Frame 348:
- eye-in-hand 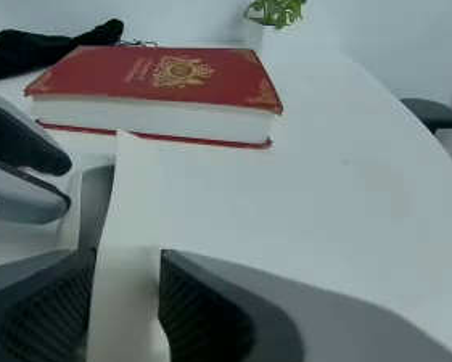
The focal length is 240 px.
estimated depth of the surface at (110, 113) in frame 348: 22 centimeters
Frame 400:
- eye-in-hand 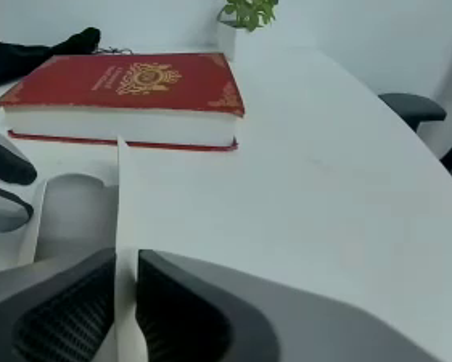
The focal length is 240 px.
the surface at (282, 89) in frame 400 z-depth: 37 centimeters
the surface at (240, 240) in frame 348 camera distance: 19 centimeters
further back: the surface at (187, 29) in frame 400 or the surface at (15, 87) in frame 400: the surface at (187, 29) in frame 400
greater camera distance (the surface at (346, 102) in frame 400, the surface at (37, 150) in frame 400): the surface at (346, 102) in frame 400
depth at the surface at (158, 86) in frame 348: 23 centimeters
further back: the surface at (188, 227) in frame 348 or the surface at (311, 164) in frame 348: the surface at (311, 164) in frame 348
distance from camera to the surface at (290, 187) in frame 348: 23 centimeters
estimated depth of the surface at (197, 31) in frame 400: 46 centimeters
